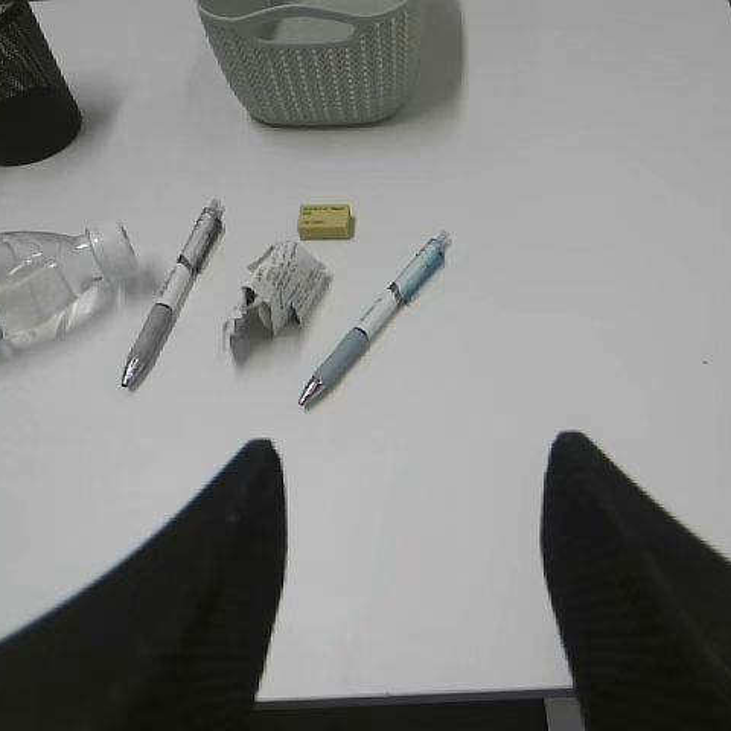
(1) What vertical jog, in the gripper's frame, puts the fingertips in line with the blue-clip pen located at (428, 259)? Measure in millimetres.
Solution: down 69 mm
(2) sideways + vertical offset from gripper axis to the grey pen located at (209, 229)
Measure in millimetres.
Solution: left 123 mm / down 60 mm
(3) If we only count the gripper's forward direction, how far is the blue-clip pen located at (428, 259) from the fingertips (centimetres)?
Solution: approx. 32.5 cm
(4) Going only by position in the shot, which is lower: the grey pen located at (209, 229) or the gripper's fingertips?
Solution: the gripper's fingertips
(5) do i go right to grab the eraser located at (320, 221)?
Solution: no
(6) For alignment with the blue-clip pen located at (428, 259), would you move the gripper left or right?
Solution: right
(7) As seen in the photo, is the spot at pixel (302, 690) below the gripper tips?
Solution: yes
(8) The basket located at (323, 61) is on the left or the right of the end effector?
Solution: left
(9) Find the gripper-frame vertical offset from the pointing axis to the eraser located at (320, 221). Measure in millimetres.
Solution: down 54 mm
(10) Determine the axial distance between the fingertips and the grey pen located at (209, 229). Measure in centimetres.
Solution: approx. 36.1 cm
